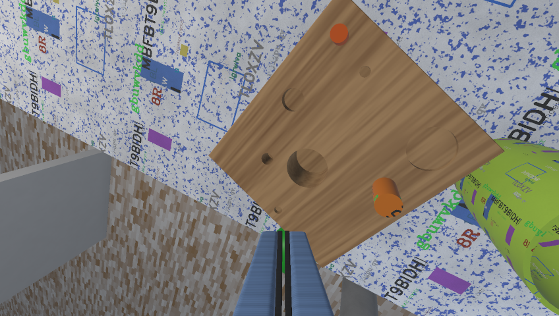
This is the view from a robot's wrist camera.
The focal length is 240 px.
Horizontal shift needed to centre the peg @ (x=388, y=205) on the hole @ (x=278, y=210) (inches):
4
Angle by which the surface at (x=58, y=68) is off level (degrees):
0
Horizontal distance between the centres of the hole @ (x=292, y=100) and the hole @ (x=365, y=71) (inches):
2
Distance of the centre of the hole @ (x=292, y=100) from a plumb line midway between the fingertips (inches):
2
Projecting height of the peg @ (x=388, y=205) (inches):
1
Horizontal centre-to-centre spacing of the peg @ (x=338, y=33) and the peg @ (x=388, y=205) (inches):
4
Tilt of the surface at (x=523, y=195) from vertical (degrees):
1
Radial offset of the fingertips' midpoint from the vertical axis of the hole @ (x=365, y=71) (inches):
3
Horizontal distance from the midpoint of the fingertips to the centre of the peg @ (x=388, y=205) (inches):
2
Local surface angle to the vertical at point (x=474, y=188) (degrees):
2
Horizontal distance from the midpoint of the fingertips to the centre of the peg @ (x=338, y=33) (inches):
3
